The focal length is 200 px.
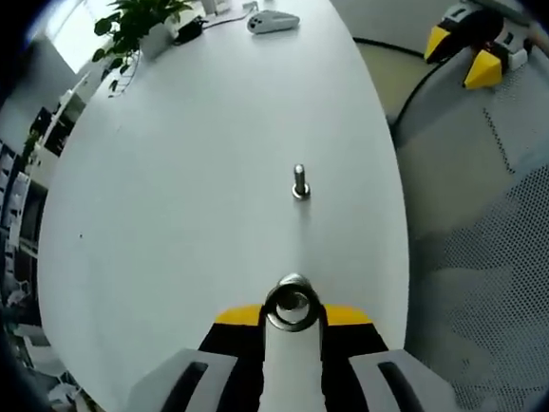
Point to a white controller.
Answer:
[273, 22]

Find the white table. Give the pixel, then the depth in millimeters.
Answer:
[191,175], 268 millimeters

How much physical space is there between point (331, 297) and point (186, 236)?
0.19 meters

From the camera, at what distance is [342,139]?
0.25 meters

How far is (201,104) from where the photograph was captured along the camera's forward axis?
1.041 feet

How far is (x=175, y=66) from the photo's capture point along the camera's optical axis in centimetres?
41.3

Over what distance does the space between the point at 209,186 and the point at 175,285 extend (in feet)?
0.45

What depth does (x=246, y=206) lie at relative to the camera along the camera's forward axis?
239 millimetres

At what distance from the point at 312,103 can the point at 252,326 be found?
29.8 centimetres

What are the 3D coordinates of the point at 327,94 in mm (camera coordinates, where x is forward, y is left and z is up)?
(279, -81, 180)

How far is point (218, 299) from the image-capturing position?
0.21 m

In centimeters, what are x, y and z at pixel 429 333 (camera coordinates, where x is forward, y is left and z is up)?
(14.4, -17.8, -14.7)

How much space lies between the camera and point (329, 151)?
24.5 centimetres

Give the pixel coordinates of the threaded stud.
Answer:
(300, 182)

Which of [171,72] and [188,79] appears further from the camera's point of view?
[171,72]

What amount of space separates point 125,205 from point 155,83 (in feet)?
1.20

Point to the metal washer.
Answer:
[291, 306]

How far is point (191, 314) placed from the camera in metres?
0.21

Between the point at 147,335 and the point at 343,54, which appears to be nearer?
the point at 147,335

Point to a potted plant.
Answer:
(140, 23)

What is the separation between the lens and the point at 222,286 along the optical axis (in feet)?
0.70

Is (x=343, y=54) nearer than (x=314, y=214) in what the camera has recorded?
No
